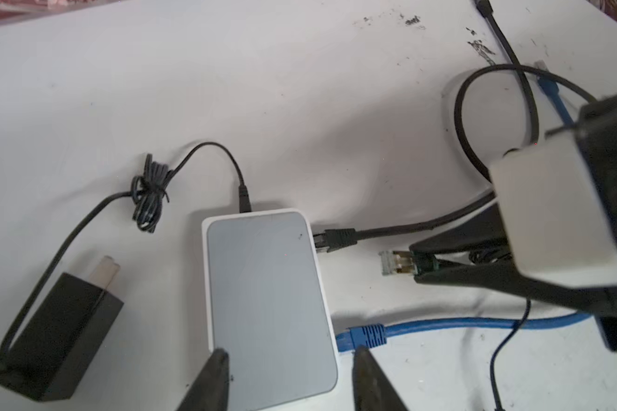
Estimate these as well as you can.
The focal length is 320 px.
<question>How far does the TCP still need to travel forward to reach the level of the black adapter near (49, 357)? Spell it out.</question>
<answer>Three centimetres.</answer>
<question>Is the gripper to the left of the black adapter in the image? (Y/N)</question>
<answer>N.</answer>
